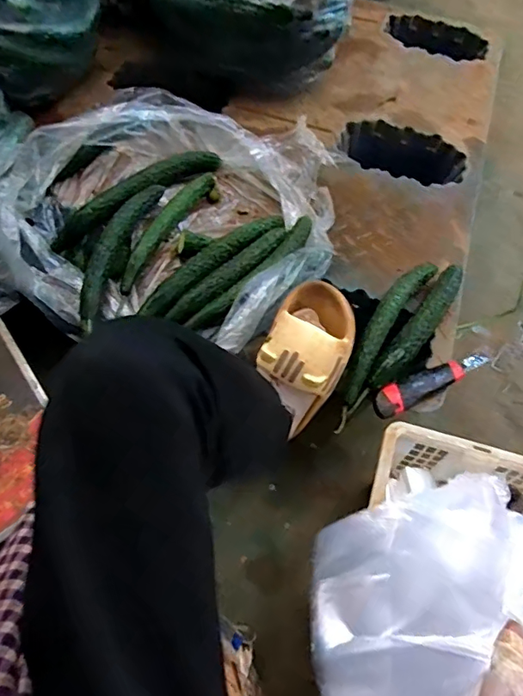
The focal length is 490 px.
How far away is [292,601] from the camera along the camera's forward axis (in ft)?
2.202

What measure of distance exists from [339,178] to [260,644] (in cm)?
74.9

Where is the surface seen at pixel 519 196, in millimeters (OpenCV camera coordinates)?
(578, -340, 1096)

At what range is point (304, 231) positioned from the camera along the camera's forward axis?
77.2 cm

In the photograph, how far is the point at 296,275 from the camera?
28.49 inches

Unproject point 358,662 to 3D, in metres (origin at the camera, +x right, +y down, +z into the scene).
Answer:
(0.095, 0.310, 0.483)

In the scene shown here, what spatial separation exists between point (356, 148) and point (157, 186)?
16.57 inches

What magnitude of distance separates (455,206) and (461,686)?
2.356ft

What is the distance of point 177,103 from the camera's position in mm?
877

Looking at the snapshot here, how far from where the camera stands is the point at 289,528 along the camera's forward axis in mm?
715

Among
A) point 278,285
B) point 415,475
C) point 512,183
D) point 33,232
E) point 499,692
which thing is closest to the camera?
point 499,692

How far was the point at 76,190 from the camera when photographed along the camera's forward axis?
0.865 meters

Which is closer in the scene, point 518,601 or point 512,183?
point 518,601

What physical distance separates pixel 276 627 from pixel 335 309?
433mm

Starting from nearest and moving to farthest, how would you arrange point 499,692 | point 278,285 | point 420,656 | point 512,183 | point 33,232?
point 499,692 < point 420,656 < point 278,285 < point 33,232 < point 512,183

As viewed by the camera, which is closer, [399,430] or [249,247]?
[399,430]

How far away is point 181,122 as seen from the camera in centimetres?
86.7

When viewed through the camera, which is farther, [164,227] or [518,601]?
[164,227]

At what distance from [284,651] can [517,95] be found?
1.293m

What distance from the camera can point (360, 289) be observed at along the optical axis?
2.494 ft

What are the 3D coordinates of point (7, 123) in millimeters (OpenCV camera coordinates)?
(-445, -394, 859)

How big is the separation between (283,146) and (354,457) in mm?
534

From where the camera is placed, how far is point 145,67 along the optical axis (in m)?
1.019
